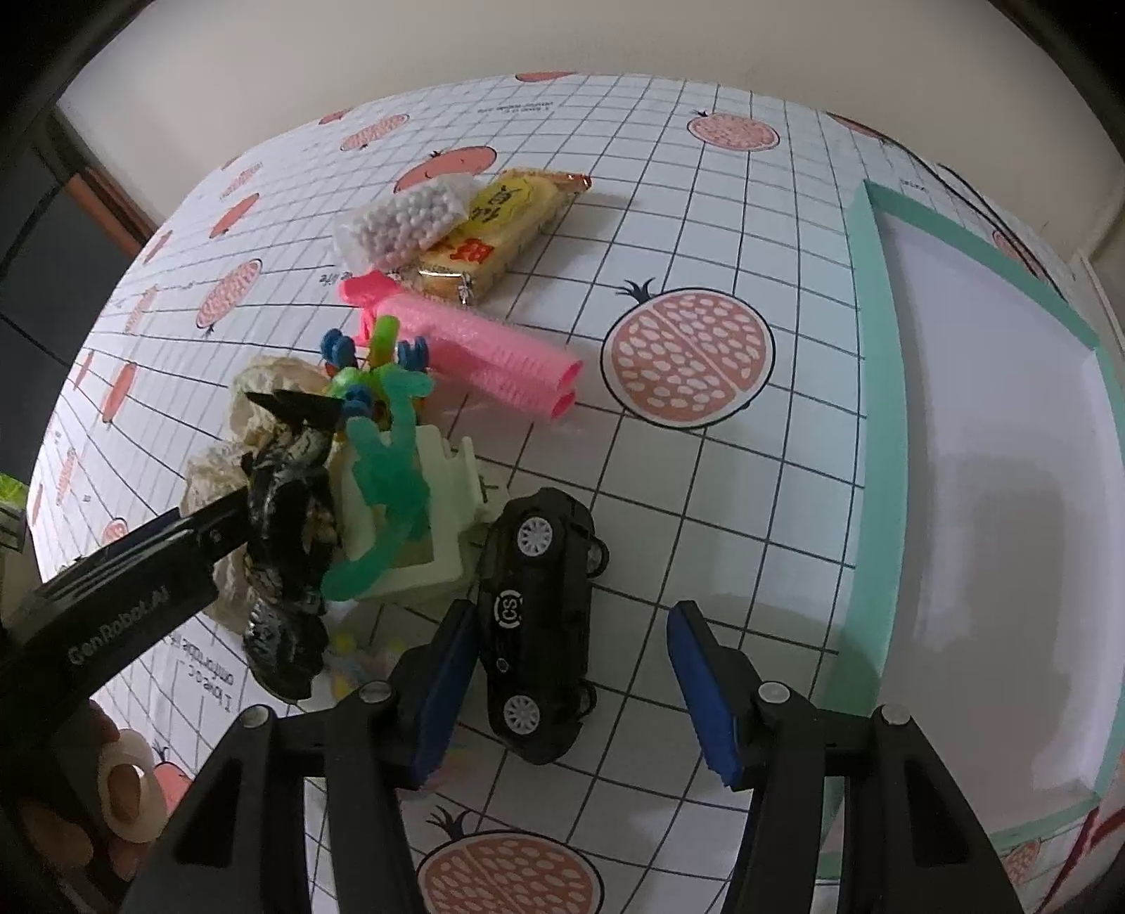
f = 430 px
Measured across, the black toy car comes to 0.028 m.
